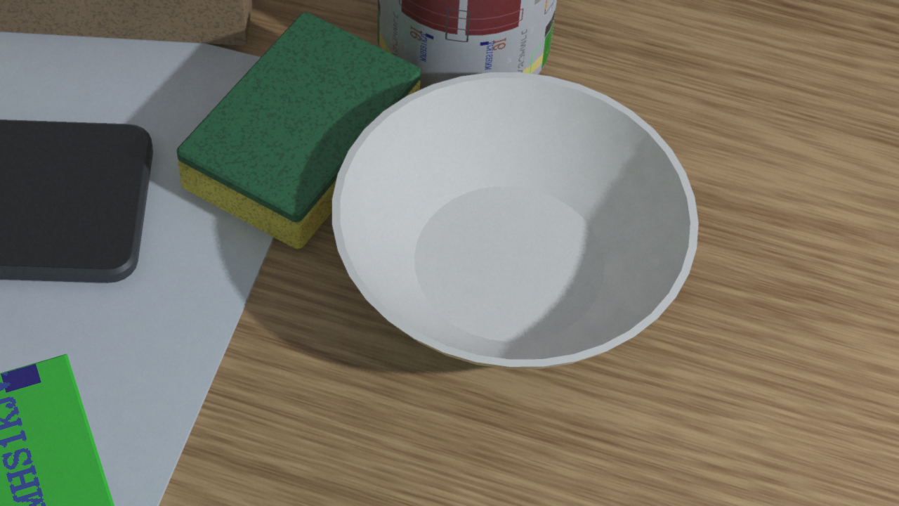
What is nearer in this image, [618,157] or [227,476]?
[227,476]

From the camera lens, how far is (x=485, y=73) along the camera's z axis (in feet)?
2.319

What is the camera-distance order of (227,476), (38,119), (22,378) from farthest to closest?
(38,119)
(227,476)
(22,378)

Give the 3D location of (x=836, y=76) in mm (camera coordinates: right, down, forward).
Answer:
(165, -75, 763)

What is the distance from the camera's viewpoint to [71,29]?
75.2 cm

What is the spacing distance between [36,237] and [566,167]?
0.684ft

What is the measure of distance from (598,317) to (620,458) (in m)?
0.057

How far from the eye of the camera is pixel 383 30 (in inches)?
29.10

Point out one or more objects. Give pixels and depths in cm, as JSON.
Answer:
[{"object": "sponge", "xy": [292, 128], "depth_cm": 70.1}]

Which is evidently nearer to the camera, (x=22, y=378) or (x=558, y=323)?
(x=22, y=378)

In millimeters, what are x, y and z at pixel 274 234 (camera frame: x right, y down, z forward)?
(-68, -7, 696)

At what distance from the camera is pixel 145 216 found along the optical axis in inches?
27.69

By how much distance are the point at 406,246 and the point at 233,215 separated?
7.0cm

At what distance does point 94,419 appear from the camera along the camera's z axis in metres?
0.650

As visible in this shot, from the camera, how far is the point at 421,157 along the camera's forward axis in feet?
2.316

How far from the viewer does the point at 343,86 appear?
714mm

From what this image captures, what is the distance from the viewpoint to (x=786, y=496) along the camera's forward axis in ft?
2.117

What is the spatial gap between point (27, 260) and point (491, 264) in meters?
0.177
